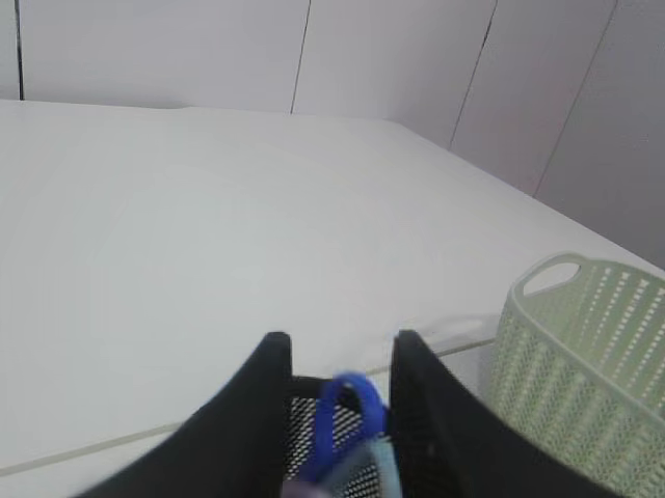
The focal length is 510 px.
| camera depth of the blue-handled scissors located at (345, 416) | 185 mm |
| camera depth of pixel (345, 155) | 739 mm |
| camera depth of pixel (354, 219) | 552 mm |
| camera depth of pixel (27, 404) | 268 mm |
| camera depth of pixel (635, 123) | 1062 mm |
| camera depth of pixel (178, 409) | 285 mm |
